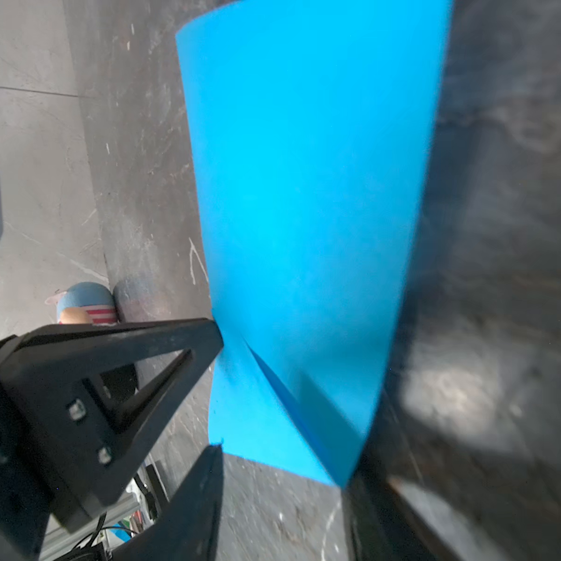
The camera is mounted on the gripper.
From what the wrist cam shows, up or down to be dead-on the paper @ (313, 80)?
Up.
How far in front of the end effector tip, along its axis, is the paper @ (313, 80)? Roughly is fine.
2 centimeters.
